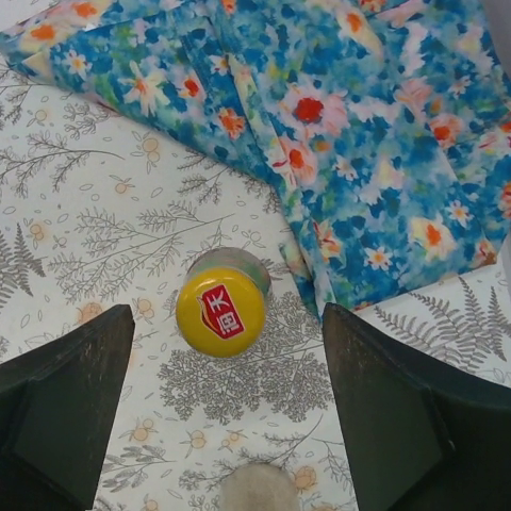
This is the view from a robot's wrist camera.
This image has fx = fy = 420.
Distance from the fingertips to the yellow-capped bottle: 0.1 inches.
